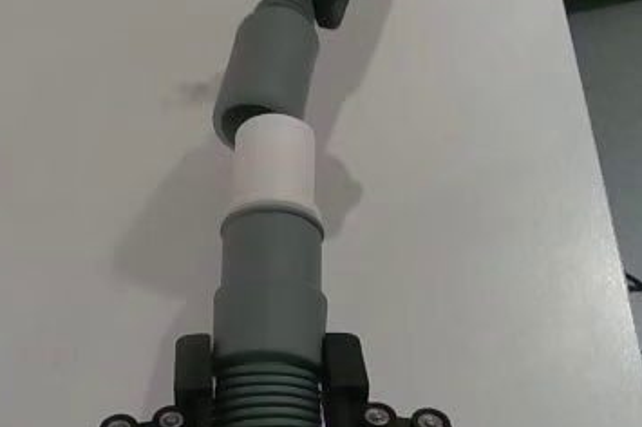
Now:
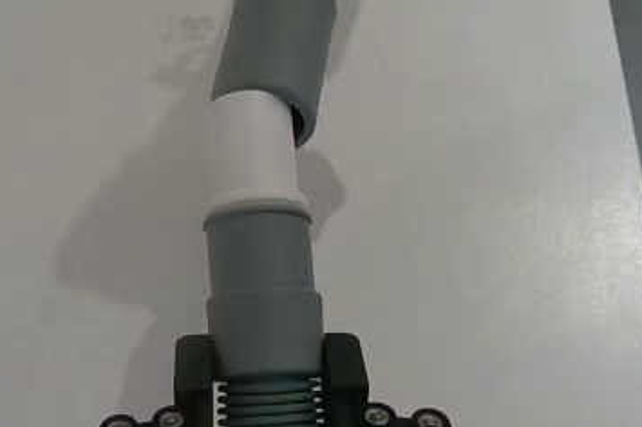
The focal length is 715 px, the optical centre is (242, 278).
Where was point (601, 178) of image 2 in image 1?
[575, 217]
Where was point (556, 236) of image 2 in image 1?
[533, 272]
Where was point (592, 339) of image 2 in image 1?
[570, 368]
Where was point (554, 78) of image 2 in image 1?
[529, 126]
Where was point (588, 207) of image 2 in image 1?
[564, 244]
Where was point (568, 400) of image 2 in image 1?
[549, 426]
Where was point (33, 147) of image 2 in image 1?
[51, 203]
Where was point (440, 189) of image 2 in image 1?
[424, 231]
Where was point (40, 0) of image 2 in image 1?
[57, 70]
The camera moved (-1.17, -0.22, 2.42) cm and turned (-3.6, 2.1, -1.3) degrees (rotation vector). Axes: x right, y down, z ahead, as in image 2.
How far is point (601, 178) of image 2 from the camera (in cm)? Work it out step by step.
Same point in image 1: (575, 217)
Lens distortion: small
Corrected for the turn = (575, 217) rotated by (3.6, -2.1, 1.3) degrees = (548, 180)
Disparity in x = 548 - 601 = -53 px
Pixels from centre = 548 - 242 = 306 px
Depth = (focal length * move right - pixels from centre * move ahead) / disparity = (715 * (-1.17) - 306 * 2.42) / (-53) = (-836.55 - 740.52) / (-53) = -1577.07 / (-53) = 29.8 cm
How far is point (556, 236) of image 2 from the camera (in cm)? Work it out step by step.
Same point in image 1: (533, 272)
Lens distortion: small
Corrected for the turn = (533, 272) rotated by (3.6, -2.1, 1.3) degrees = (504, 234)
Disparity in x = 504 - 556 = -52 px
Pixels from centre = 504 - 242 = 262 px
Depth = (focal length * move right - pixels from centre * move ahead) / disparity = (715 * (-1.17) - 262 * 2.42) / (-52) = (-836.55 - 634.04) / (-52) = -1470.59 / (-52) = 28.3 cm
